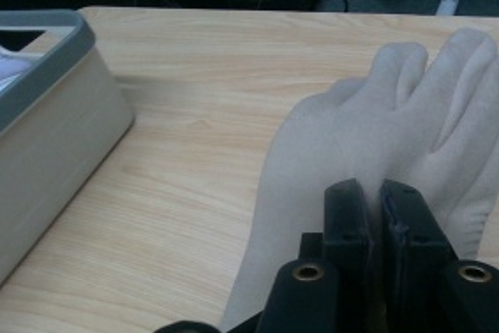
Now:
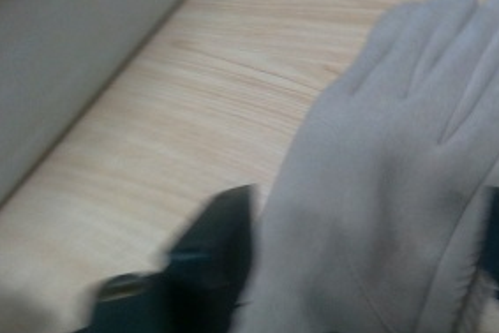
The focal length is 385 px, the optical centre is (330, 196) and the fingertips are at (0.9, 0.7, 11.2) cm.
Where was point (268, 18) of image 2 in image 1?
[205, 146]
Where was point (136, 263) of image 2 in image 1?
out of view
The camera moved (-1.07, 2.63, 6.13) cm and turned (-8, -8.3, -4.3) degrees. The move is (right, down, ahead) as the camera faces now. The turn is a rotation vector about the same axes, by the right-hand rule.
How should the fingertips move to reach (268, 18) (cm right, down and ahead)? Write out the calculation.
Match in image 1: (205, 146)
Lens distortion: small
With the camera's turn undone = (205, 146) rotated by (8, 8.3, 4.3) degrees = (268, 85)
Disparity in y = 85 - 18 = 67 px
Pixels from centre = 85 - 196 = -111 px
Depth = (focal length * move down - pixels from centre * move ahead) / disparity = (385 * 2.63 - (-111) * 6.13) / 67 = (1012.55 - (-680.43)) / 67 = 1692.98 / 67 = 25.3 cm
Right of the camera ~ -4.1 cm
Down from the camera ~ -11.8 cm
From the fingertips = (right, down, depth) - fingertips = (-4.1, -11.8, 25.3) - (0.9, 0.7, 11.2) = (-5.0, -12.5, 14.1) cm
Between the fingers? no
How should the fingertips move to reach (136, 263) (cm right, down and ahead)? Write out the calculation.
Match in image 1: out of view, so can't triangulate
Depth ~ 17.1 cm
Right of the camera = (x - centre x) * depth / focal length = (136 - 330) * 17.1 / 385 = -8.6 cm
Down from the camera = (y - centre y) * depth / focal length = (263 - 196) * 17.1 / 385 = 3.0 cm
From the fingertips = (right, down, depth) - fingertips = (-8.6, 3.0, 17.1) - (0.9, 0.7, 11.2) = (-9.5, 2.3, 5.9) cm
Between the fingers? no
